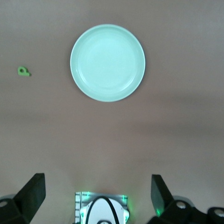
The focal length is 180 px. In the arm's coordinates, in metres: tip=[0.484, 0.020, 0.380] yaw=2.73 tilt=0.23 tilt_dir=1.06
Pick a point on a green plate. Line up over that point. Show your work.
Green plate: at (108, 62)
Going straight down, the gripper lands at: (109, 89)
Offset right in the picture ≈ -0.003 m
Offset up in the picture ≈ 0.074 m
Picture right, in the arm's axes = (cos(yaw), sin(yaw)) = (cos(2.73), sin(2.73)) = (-0.916, 0.400)
Picture up, in the arm's axes = (-sin(yaw), cos(yaw)) = (-0.400, -0.916)
Move = offset right · picture right + offset up · picture up = -0.003 · (-0.916, 0.400) + 0.074 · (-0.400, -0.916) = (-0.027, -0.069) m
New position = tip + move = (0.484, 0.020) + (-0.027, -0.069) = (0.457, -0.049) m
Distance to move = √((-0.027)² + (-0.069)²) = 0.074 m
Lined up already (within 0.02 m)? 0.074 ≥ 0.02, so no
